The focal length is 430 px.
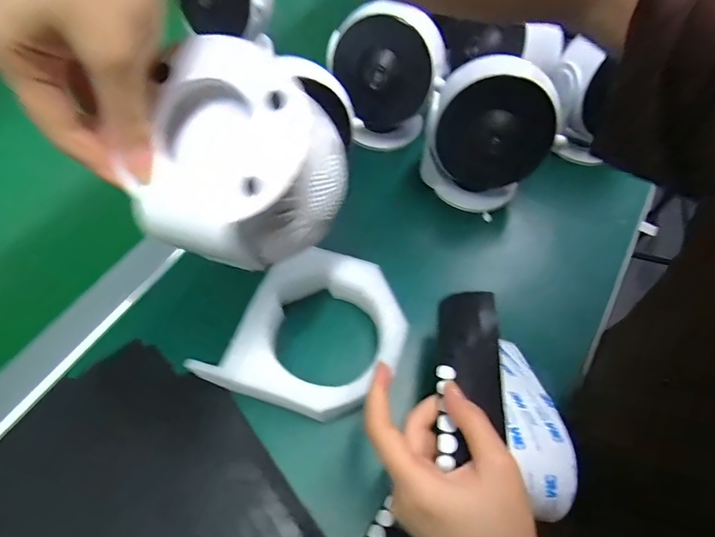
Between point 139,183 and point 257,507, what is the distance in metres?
0.214

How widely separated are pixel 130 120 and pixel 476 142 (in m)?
0.264

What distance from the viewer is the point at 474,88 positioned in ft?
1.093

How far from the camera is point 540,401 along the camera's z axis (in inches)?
10.84

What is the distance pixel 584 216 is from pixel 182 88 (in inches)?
15.22

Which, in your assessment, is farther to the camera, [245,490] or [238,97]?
[245,490]

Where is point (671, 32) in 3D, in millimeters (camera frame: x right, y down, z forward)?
(135, -101, 184)

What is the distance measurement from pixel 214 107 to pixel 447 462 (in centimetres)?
21.3

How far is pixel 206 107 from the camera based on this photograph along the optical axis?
0.632 feet

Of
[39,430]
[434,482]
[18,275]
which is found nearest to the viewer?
[434,482]

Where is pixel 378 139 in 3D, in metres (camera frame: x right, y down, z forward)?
(0.023, -0.138, 0.458)

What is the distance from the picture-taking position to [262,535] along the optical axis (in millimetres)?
268

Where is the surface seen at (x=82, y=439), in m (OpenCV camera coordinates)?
(-0.199, 0.124, 0.310)

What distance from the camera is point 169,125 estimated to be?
0.194 metres

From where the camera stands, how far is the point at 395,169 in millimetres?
440

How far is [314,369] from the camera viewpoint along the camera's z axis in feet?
1.167

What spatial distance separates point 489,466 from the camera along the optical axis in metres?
0.212

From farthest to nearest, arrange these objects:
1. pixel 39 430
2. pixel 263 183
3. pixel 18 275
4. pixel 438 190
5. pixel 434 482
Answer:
pixel 18 275 > pixel 438 190 > pixel 39 430 > pixel 434 482 > pixel 263 183

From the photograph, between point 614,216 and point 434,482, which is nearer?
point 434,482

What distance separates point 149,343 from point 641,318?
1.537 ft

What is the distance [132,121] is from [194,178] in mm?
32

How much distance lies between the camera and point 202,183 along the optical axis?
0.619ft

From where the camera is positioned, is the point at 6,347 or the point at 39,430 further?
the point at 6,347
